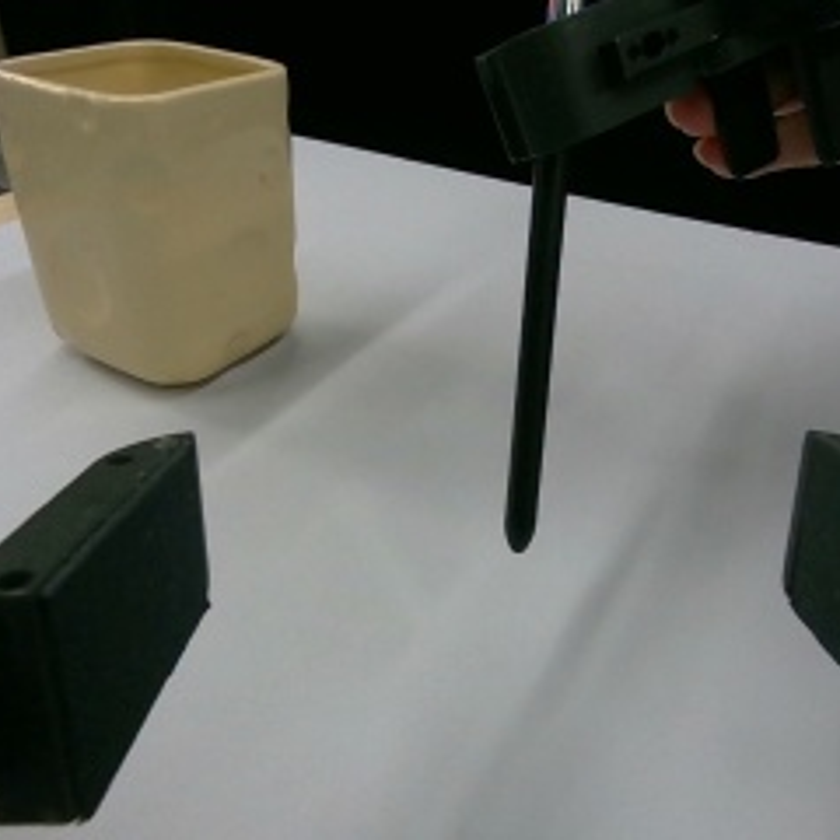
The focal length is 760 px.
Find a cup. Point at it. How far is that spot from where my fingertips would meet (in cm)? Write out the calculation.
Where the fingertips would meet: pixel (502, 470), depth ≈ 11.4 cm
Cup: pixel (145, 145), depth ≈ 24.0 cm
Forward = object depth - fingertip depth = 24.0 - 11.4 = 12.6 cm
Right of the fingertips ≈ -10.2 cm
Down from the fingertips ≈ -9.5 cm
Straight-line distance = √(forward² + right² + down²) = √(12.6² + (-10.2)² + (-9.5)²) = 18.8 cm
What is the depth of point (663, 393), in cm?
31.9
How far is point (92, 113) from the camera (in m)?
0.235
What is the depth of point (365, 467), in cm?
26.8
